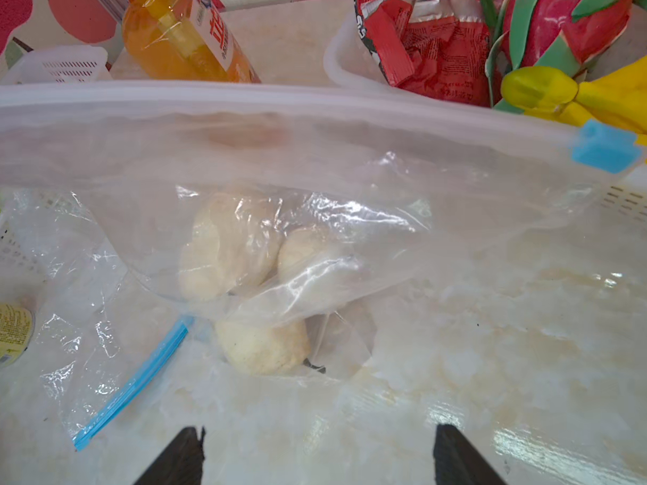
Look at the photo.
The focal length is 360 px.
Tool tip moves 6.7 centimetres along its heading. Still short of the blue slider seen at column 605, row 150 afterwards?
a. Yes
b. No
Answer:
b. No
How much should the hand move in the plane perpendicular to the gripper's axis to point right at the blue slider seen at column 605, row 150?
a. right 7.9 centimetres, up 6.6 centimetres
b. right 7.9 centimetres, down 6.6 centimetres
c. left 7.9 centimetres, down 6.6 centimetres
d. left 7.9 centimetres, up 6.6 centimetres
Answer:
a. right 7.9 centimetres, up 6.6 centimetres
